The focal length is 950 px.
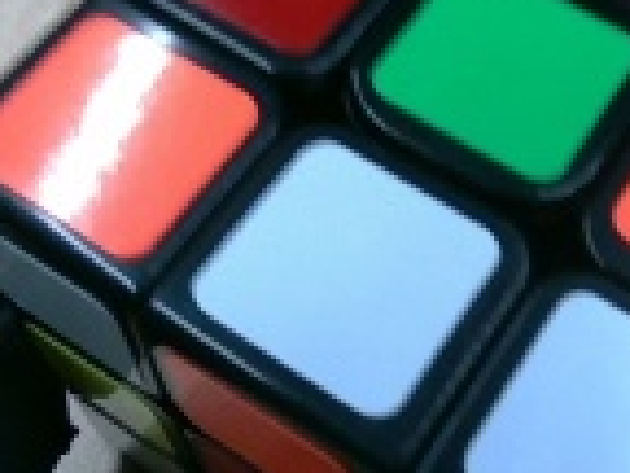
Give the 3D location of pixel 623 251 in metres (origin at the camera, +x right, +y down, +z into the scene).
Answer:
(0.019, 0.001, 0.057)

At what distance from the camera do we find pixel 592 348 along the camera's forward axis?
0.178 ft

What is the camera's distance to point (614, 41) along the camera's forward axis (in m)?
0.063

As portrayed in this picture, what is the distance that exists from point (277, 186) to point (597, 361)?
2.2 cm

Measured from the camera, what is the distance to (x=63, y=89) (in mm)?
62

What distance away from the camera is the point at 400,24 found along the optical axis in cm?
6.4

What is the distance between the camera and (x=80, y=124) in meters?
0.061

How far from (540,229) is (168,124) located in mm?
24

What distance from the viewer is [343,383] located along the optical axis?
0.177ft

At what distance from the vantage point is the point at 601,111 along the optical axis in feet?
0.199

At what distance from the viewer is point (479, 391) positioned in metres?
0.053

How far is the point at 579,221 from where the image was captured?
5.8 centimetres

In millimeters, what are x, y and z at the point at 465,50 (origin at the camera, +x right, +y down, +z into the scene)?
(10, -12, 63)

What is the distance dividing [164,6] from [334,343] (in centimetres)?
2.6

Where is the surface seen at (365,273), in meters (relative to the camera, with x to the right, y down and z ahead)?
(0.003, 0.002, 0.057)
